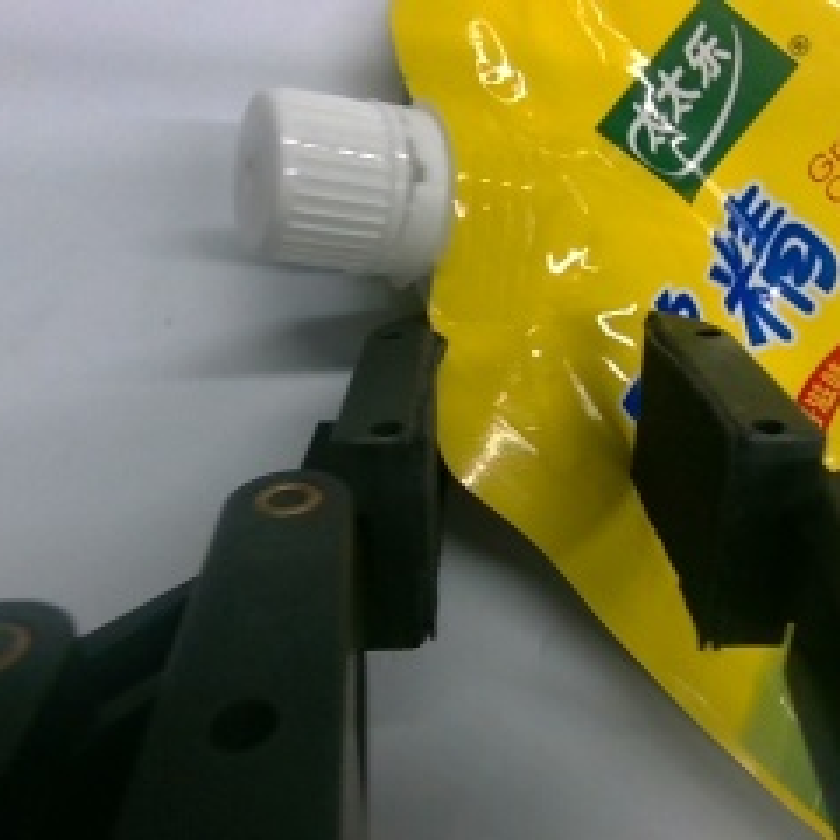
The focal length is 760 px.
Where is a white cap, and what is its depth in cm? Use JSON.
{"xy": [341, 159], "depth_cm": 8.2}
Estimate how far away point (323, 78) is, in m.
0.109
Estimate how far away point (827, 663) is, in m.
0.067
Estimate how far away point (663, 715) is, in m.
0.111
